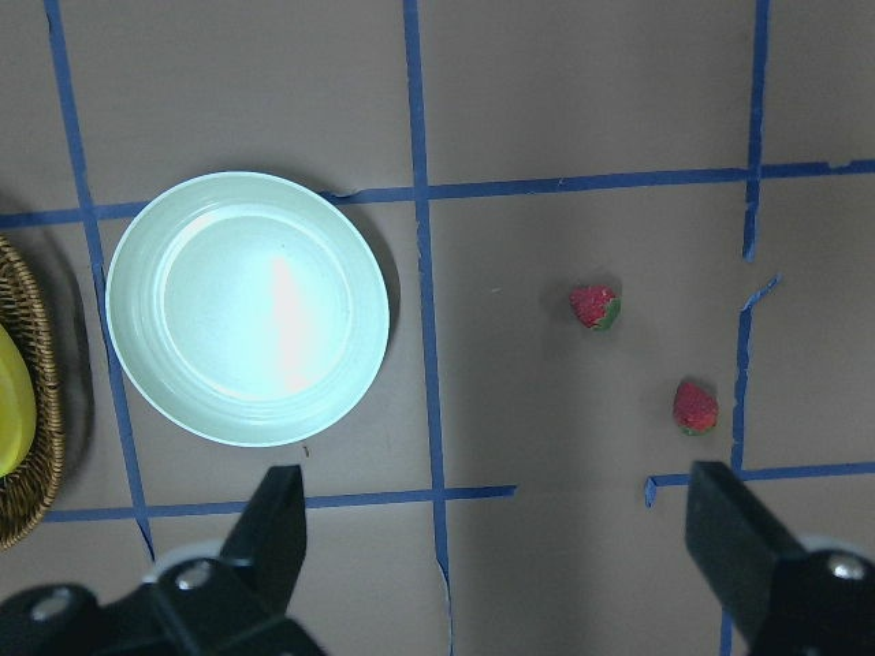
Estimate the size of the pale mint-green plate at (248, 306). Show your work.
Physical size ≈ 19.7 cm
Edge pixels: (107, 309), (387, 309)
Apparent size = 387 - 107 = 280 px
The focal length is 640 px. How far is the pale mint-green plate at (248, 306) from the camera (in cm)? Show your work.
Distance from the camera = focal length · physical size / apparent size = 640 · 19.7 / 280 = 45.0 cm
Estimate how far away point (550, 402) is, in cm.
49.4
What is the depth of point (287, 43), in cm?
43.1
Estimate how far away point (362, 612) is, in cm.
53.4
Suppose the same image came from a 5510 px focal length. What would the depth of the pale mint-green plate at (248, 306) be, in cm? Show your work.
Distance from the camera = focal length · physical size / apparent size = 5510 · 19.7 / 280 = 387.7 cm
